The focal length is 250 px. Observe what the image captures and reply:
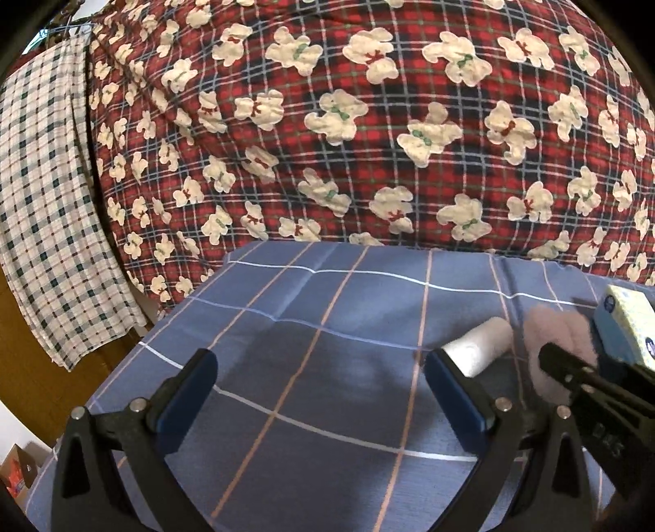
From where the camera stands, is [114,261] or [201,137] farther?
[114,261]

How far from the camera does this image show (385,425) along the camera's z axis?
0.467 ft

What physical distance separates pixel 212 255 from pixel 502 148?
1.757 ft

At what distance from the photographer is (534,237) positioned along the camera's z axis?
0.816 feet

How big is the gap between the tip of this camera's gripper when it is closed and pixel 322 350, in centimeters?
8.0

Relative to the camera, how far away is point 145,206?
47.0 cm

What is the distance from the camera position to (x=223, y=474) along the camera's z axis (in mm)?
117

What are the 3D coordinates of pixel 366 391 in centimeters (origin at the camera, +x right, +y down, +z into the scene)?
(3.4, 8.1, 16.8)

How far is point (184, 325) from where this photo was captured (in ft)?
0.817

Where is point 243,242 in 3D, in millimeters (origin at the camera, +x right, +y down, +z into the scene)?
(-149, -72, 463)

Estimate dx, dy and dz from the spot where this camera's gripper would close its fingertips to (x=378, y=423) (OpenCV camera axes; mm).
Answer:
(39, 61, 14)

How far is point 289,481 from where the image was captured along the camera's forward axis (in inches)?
4.55

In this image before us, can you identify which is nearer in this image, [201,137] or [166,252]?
[201,137]

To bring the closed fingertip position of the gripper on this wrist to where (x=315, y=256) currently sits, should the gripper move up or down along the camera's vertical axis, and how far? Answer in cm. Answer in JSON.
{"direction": "up", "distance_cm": 6.7}

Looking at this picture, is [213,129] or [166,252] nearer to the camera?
[213,129]

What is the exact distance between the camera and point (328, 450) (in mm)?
132

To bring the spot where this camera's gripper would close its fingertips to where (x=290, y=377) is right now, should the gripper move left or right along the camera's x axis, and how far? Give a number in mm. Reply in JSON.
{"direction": "left", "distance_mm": 23}

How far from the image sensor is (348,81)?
0.218 m

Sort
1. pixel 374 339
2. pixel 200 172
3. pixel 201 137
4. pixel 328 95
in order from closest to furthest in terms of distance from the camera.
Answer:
pixel 374 339 → pixel 328 95 → pixel 201 137 → pixel 200 172

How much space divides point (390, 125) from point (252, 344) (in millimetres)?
276

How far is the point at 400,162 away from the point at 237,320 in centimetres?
25.7

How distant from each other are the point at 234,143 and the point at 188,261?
314 millimetres

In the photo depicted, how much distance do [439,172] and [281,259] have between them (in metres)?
0.241

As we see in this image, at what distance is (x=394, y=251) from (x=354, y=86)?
0.718ft

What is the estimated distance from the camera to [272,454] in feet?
0.434

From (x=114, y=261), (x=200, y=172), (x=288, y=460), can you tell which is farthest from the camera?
(x=114, y=261)

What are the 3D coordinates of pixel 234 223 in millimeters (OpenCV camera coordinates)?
(-162, -107, 445)
